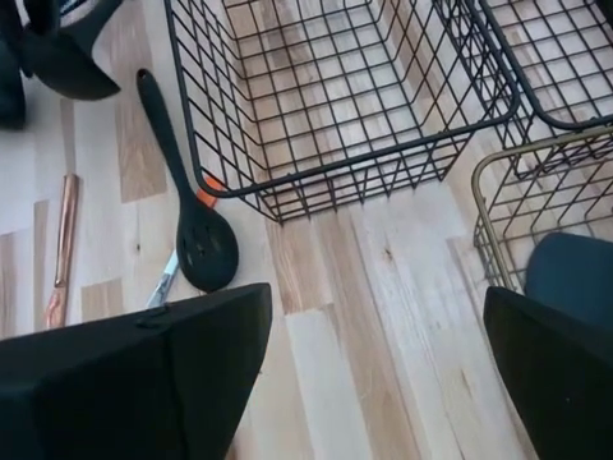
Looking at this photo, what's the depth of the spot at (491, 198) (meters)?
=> 0.371 meters
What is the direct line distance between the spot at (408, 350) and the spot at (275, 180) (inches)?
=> 7.0 inches
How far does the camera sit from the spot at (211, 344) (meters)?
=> 0.074 meters
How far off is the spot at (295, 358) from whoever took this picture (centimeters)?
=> 34.6 centimeters
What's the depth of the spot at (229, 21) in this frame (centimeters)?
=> 48.2 centimeters
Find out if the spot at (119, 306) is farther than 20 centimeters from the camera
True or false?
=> true
